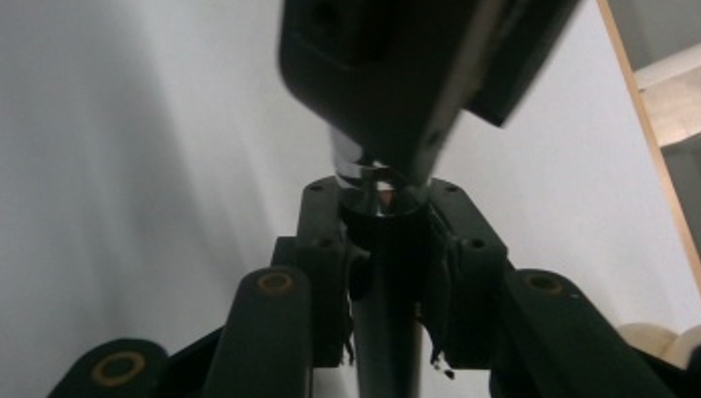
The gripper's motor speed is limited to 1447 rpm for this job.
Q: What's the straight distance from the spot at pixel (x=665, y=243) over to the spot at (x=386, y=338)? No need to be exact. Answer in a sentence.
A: Between the spot at pixel (x=665, y=243) and the spot at (x=386, y=338), the distance is 28 cm.
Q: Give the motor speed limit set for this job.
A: 1447 rpm
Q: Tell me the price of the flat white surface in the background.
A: I can't tell its price from the photo.
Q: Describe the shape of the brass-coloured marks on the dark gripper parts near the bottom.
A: They are round, like small rings.
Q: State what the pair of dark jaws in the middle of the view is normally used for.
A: They are normally used for gripping and holding objects.
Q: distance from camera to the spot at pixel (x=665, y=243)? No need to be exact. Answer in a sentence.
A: The distance from the camera to the spot at pixel (x=665, y=243) is 29 cm.
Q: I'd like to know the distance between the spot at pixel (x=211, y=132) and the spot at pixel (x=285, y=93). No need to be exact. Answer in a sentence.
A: From the spot at pixel (x=211, y=132) to the spot at pixel (x=285, y=93) it is 3 cm.
